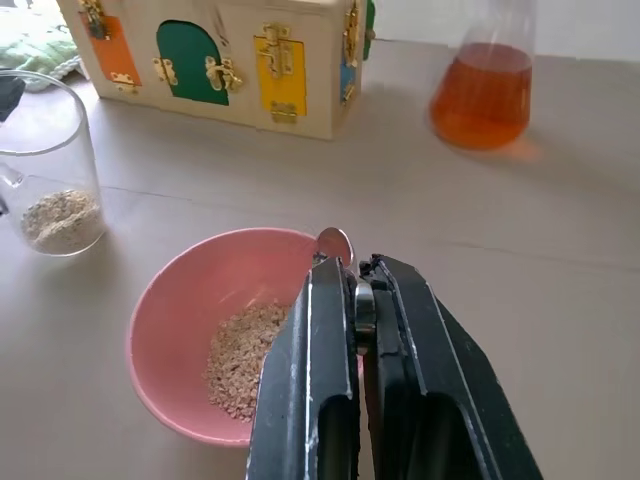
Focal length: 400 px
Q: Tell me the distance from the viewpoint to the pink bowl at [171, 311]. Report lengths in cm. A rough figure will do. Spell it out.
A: twenty-three centimetres
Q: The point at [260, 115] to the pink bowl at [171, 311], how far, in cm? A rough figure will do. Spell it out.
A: twenty-three centimetres
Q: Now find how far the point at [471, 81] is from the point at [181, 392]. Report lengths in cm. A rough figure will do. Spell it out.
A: thirty-four centimetres
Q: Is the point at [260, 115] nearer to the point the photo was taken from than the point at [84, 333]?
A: no
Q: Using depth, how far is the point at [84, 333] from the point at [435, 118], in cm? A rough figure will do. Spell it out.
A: thirty-six centimetres
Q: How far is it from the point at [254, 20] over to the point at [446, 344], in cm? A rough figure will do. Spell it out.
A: thirty-four centimetres
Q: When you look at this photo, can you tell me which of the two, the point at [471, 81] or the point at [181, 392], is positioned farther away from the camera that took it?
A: the point at [471, 81]
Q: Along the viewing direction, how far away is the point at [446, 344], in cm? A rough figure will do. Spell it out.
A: seven centimetres
